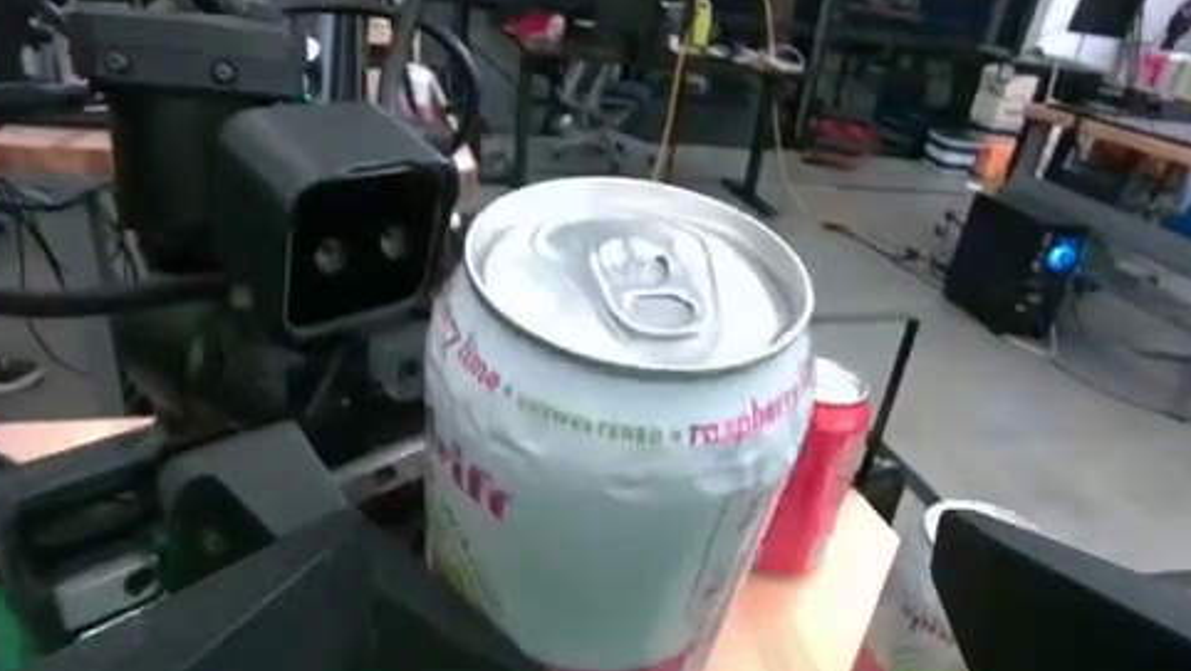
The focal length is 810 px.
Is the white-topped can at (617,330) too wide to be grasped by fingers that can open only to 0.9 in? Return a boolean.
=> True
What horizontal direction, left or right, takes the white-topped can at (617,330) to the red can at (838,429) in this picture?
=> Right
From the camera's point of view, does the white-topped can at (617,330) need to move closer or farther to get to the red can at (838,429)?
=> Farther
